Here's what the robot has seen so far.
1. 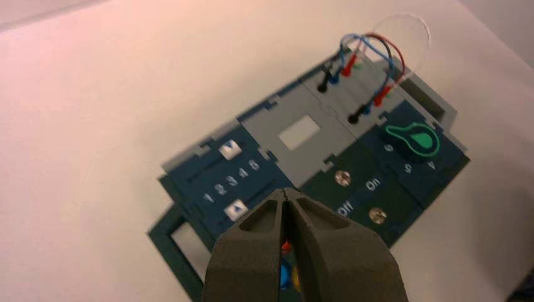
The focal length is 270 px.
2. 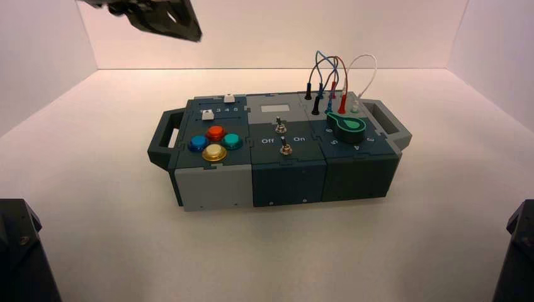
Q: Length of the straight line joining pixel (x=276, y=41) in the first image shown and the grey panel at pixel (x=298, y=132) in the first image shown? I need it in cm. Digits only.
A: 24.0
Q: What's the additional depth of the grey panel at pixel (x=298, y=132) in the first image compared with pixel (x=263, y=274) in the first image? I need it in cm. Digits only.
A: 25.3
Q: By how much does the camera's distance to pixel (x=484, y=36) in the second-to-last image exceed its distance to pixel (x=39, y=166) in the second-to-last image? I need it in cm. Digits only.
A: 19.7
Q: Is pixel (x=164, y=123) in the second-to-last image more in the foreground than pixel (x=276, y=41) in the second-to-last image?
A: yes
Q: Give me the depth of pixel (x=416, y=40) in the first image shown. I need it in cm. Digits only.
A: 52.7
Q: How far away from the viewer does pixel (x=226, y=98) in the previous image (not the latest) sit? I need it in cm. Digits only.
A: 42.9
